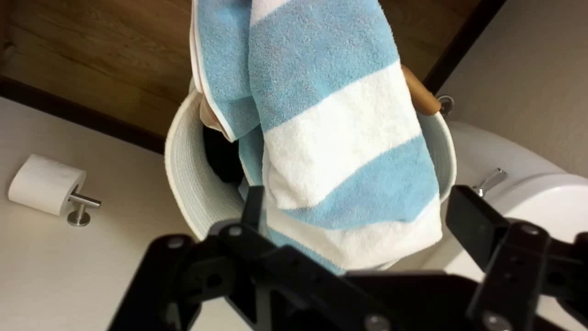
The towel at (340, 128) appears at a camera distance of 37.1 cm.
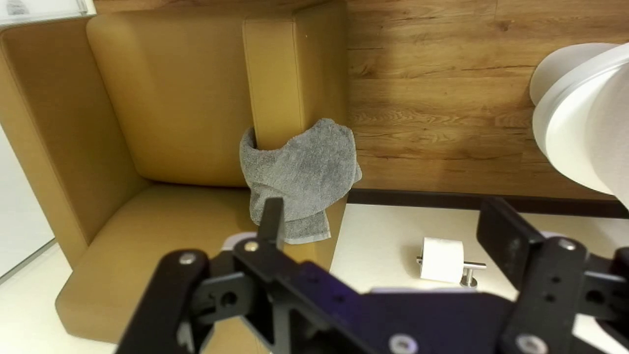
The seat at (172, 103) appears at a camera distance of 104.4 cm.
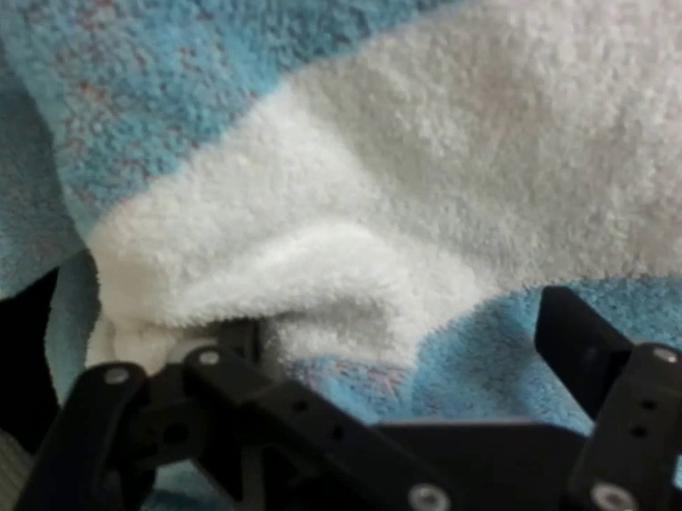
The towel at (449, 156) appears at a camera distance of 12.9 cm.
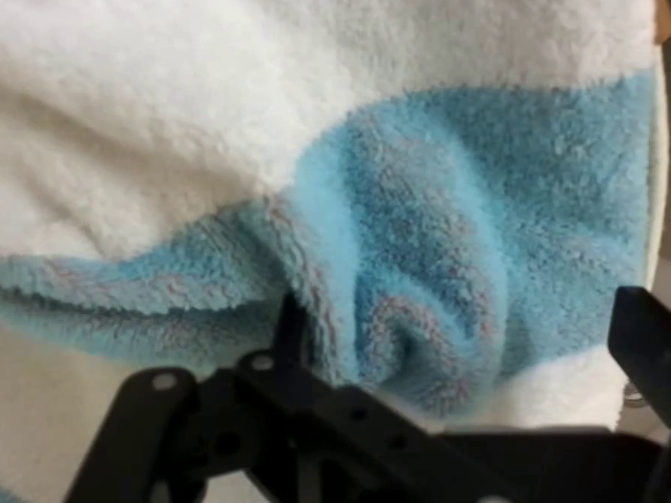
The towel at (419, 178) appears at a camera distance of 14.7 cm.
